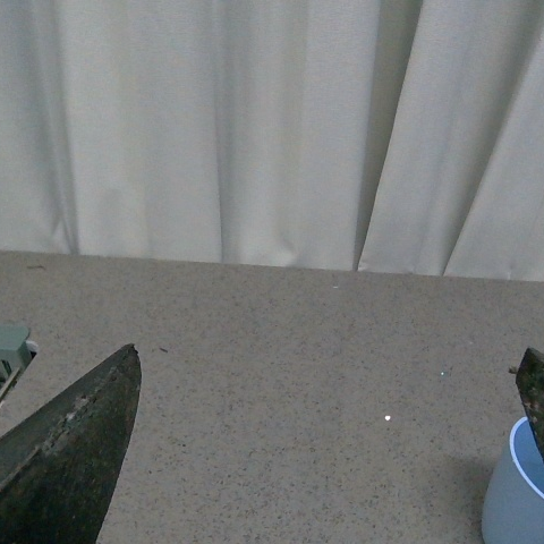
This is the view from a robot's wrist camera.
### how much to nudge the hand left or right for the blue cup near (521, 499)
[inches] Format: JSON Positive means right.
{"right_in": 5.6}

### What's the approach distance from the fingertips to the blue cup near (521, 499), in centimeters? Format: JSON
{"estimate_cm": 9.8}

